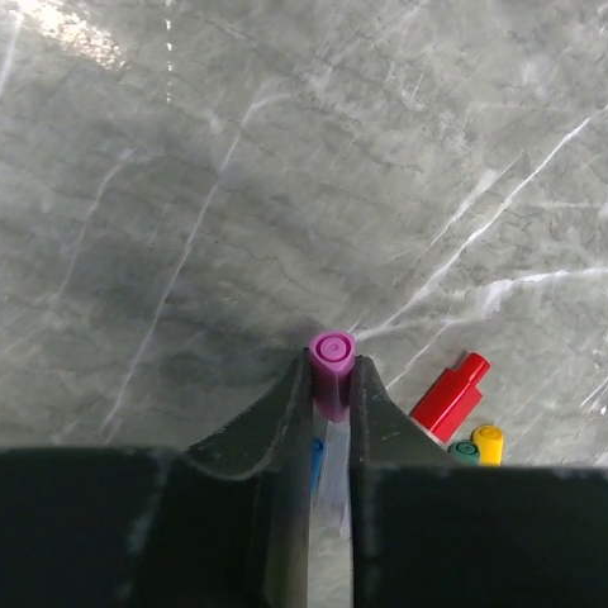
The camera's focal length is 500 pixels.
**Suppose the red cap at (451, 395) is pushed on its right side, camera view. Does it slide toward the pink cap at (332, 355)?
1) yes 2) no**
1

**Sliding the pink cap at (332, 355) toward the red cap at (451, 395)? Push it right or left, as the camera sees it?
1) left 2) right**
2

**Assuming the pink cap at (332, 355) and the yellow cap at (488, 442) were identical in real size, which would cover fewer pixels, the pink cap at (332, 355) or the yellow cap at (488, 442)?
1) the pink cap 2) the yellow cap**
2

**By the rule that equal-sized things look smaller with distance, which of two equal-sized objects at these positions would seem smallest, the pink cap at (332, 355) or the yellow cap at (488, 442)?
1) the yellow cap 2) the pink cap**
1

**If this picture were projected onto a screen, which side would the yellow cap at (488, 442) be on for the audience in front: right or left?
1) right 2) left**
1

